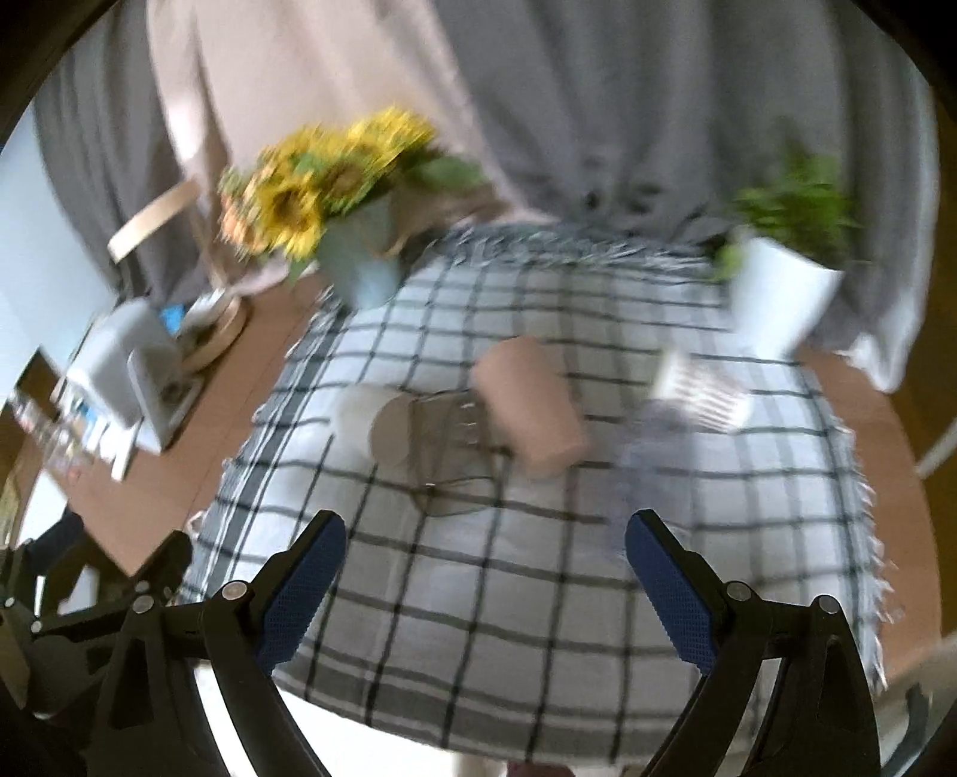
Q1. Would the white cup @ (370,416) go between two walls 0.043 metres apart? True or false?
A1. False

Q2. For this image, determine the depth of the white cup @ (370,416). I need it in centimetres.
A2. 29.4 centimetres

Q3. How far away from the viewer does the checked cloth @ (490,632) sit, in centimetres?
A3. 23.7 centimetres

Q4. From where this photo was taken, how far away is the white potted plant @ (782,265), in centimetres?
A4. 26.9 centimetres

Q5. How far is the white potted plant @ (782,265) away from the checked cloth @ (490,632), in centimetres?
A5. 44.4 centimetres

